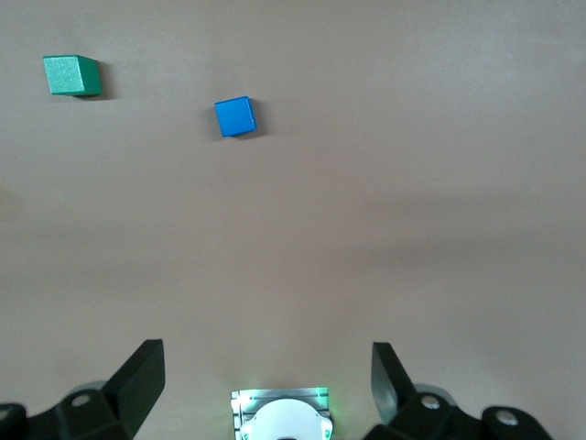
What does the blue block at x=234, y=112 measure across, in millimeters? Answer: roughly 51 mm
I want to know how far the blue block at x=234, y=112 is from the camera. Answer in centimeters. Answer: It's 51.3 cm away.
